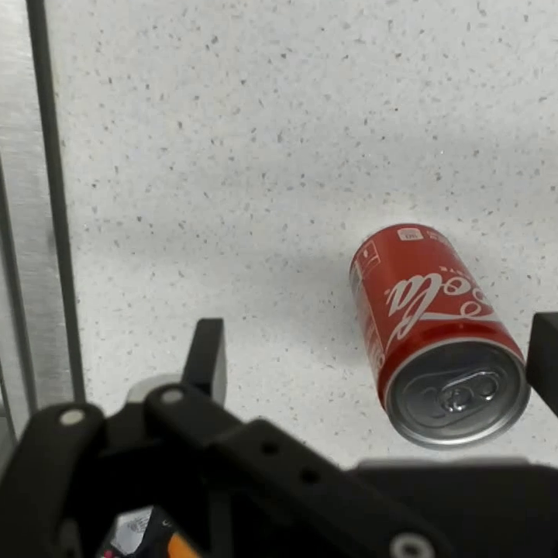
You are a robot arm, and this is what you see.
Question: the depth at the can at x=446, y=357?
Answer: The camera sees the can at x=446, y=357 at a depth of 20.6 centimeters.

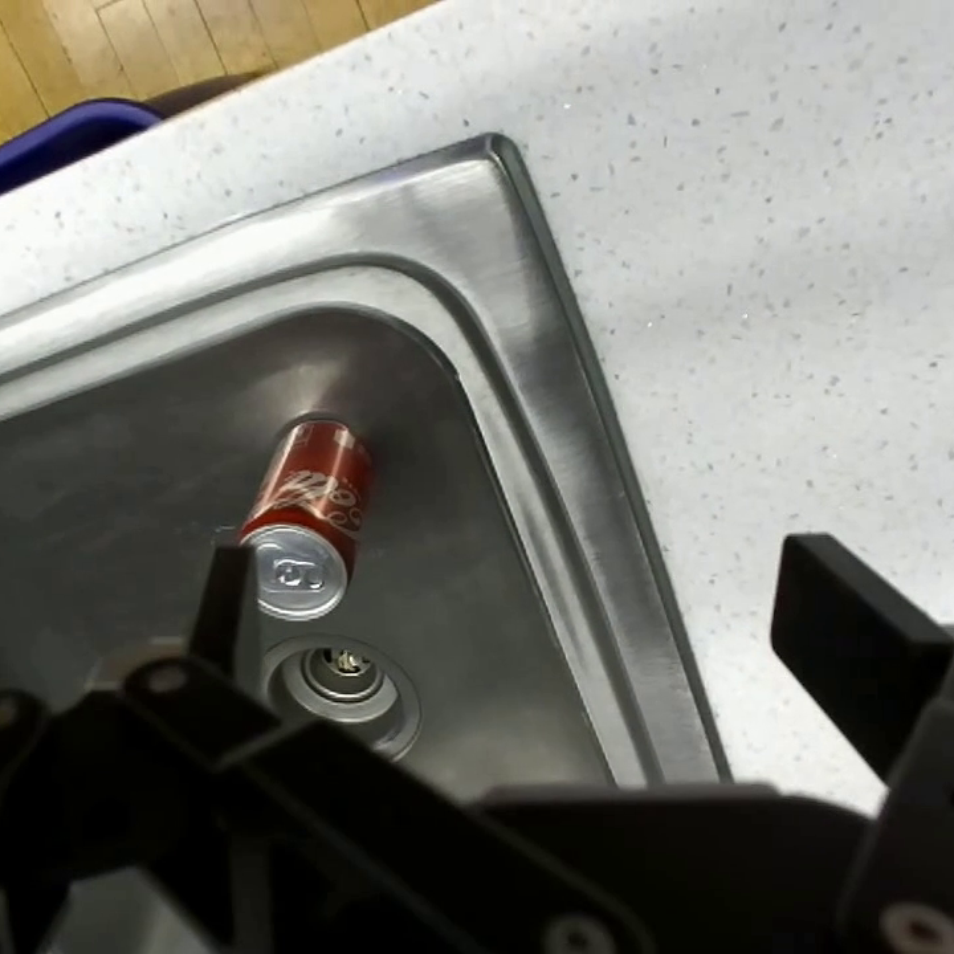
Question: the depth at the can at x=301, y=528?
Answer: The camera sees the can at x=301, y=528 at a depth of 43.2 centimeters.

